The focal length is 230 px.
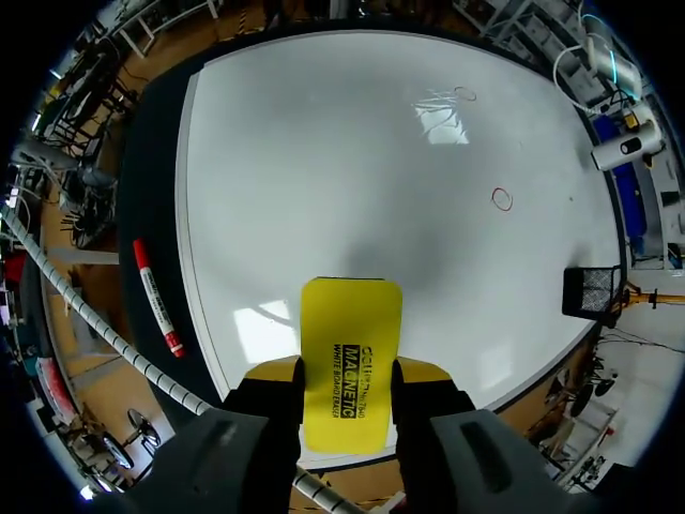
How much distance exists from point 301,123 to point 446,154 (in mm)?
159

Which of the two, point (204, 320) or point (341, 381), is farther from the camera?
point (204, 320)

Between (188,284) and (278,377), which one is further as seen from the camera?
(188,284)

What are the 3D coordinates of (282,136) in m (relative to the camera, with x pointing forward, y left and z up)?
(0.197, 0.067, 0.128)

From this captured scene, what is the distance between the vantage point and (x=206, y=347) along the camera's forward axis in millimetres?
185

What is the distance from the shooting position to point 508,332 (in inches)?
8.29

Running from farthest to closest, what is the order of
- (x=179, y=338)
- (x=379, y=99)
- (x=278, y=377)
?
(x=379, y=99)
(x=179, y=338)
(x=278, y=377)

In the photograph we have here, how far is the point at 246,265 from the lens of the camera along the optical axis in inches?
7.53

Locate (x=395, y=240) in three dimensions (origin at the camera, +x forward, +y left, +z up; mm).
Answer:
(202, -43, 20)

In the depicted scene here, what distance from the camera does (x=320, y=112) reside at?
201 mm

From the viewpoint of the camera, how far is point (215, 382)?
0.185 meters

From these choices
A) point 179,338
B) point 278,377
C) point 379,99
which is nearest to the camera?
point 278,377

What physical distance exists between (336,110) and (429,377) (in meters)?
0.248

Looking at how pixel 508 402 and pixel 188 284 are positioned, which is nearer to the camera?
pixel 188 284

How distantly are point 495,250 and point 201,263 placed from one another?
0.307 m

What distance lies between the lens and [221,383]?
7.29 inches

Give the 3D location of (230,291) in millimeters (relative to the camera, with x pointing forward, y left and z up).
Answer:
(189, 110, -28)

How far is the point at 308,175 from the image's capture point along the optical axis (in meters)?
0.198

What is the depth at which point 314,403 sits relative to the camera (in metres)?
0.105

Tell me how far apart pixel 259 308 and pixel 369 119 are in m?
0.220

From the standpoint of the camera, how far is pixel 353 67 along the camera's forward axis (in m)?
0.206

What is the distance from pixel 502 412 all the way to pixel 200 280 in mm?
416

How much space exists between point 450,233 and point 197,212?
0.840 ft
